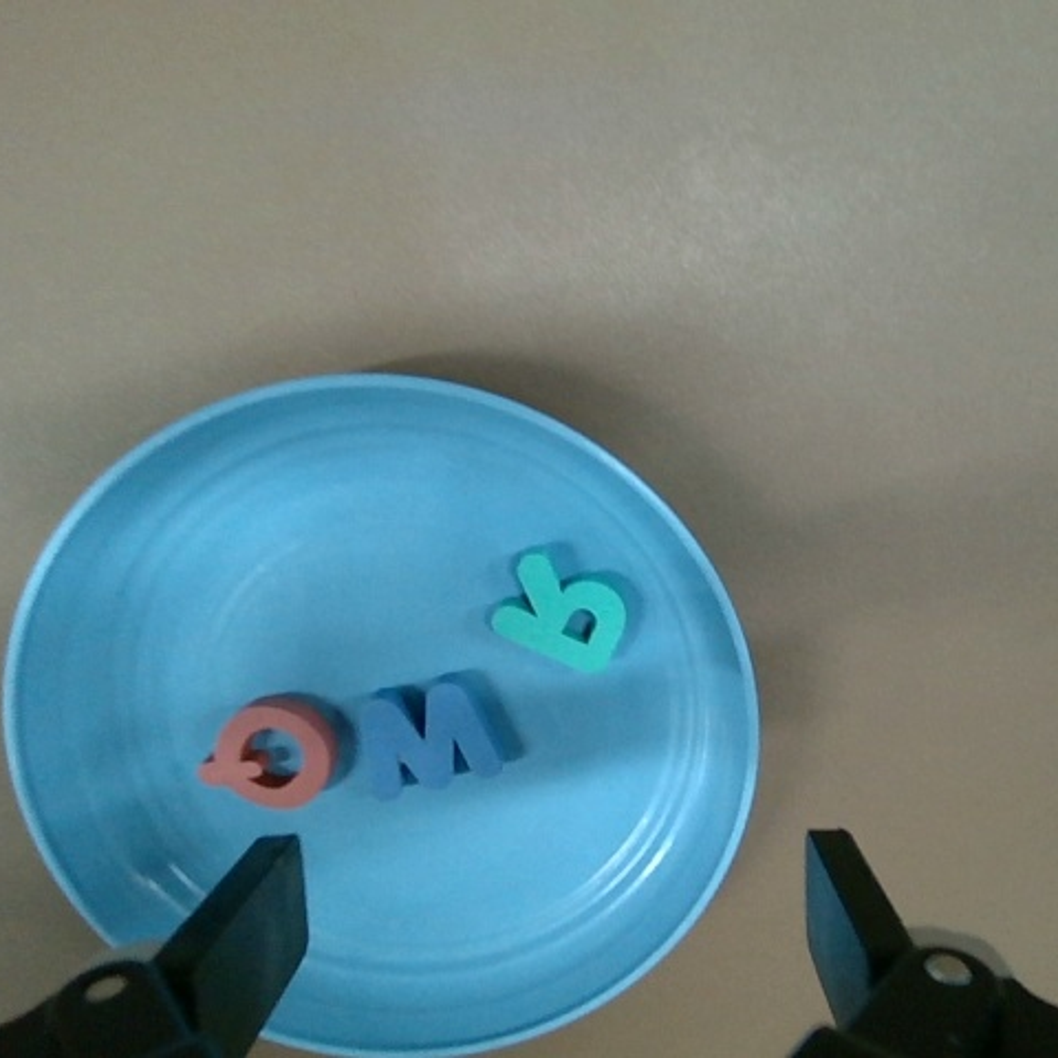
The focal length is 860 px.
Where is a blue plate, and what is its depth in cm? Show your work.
Position in the image: (144, 576)
Edge pixels: (64, 519), (705, 907)
Apparent size = √((705 − 64)² + (907 − 519)²) = 749 px
True size ≈ 19.5 cm
Distance from the camera = focal length × true size / apparent size = 860 × 19.5 / 749 = 22.4 cm
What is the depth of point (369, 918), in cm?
26.0
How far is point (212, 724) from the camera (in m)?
0.245
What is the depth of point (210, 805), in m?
0.250
